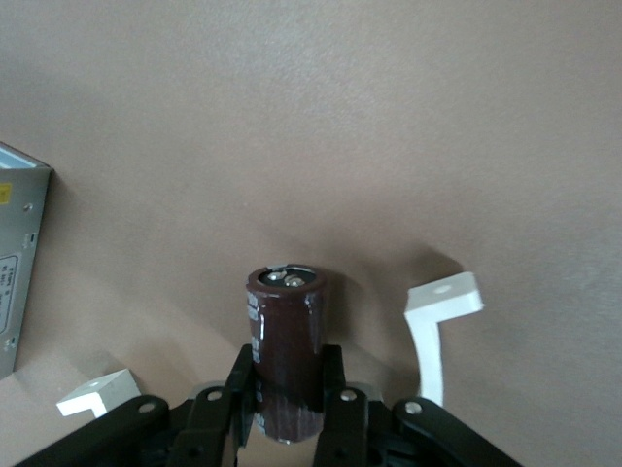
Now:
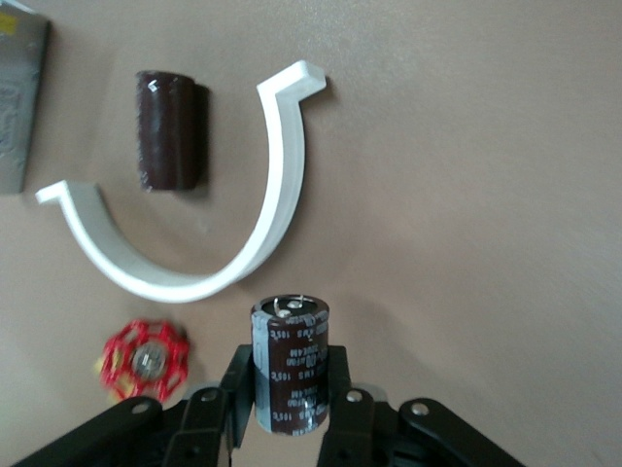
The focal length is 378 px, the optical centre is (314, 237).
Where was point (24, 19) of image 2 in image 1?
[20, 182]
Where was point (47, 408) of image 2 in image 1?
out of view
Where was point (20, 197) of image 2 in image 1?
[14, 376]
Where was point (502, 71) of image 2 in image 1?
out of view
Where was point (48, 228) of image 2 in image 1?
[58, 414]
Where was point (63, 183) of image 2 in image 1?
[96, 393]
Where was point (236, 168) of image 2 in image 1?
hidden
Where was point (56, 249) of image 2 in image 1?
hidden
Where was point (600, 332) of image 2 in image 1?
out of view
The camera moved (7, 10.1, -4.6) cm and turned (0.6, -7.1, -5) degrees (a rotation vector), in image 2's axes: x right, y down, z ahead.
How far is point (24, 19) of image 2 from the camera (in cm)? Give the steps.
Match in image 1: (20, 182)
Lens distortion: small
With the camera's turn undone = (20, 182) rotated by (-0.6, 7.1, 5) degrees = (94, 169)
Shift in y = 169 - 19 = 150 px
Pixels from centre = 169 - 237 = -68 px
Depth = (focal length * move down - pixels from centre * move ahead) / shift = (378 * 10.1 - (-68) * (-4.6)) / 150 = (3817.8 - 312.8) / 150 = 3505 / 150 = 23.4 cm
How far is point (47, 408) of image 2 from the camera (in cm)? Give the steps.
Match in image 1: out of view, so can't triangulate
Estimated depth ~ 32.2 cm
